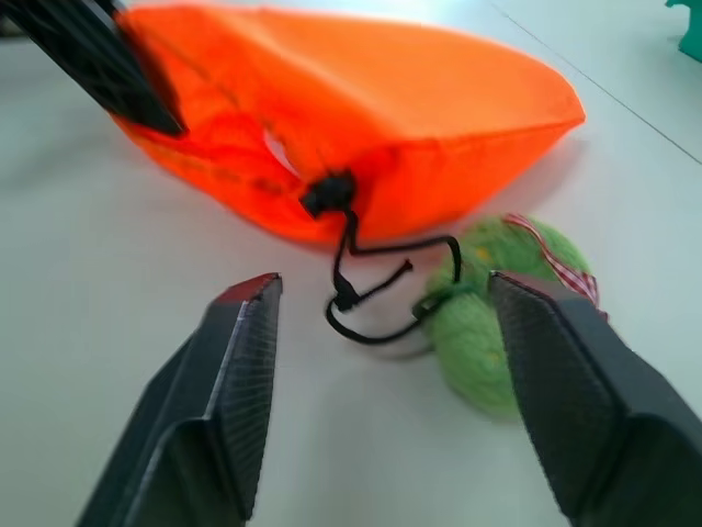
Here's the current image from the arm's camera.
far object pixel [218, 131] vs the green round tag at [483, 331]: Pixel [218, 131].
far object pixel [348, 333] vs pixel [121, 115]: Pixel [121, 115].
far object pixel [225, 105] vs pixel [341, 492]: Pixel [225, 105].
pixel [166, 20] z distance from camera: 15 cm.
pixel [476, 311] observed depth: 14 cm.
est. distance the green round tag at [483, 331] to pixel [218, 131]: 12 cm.
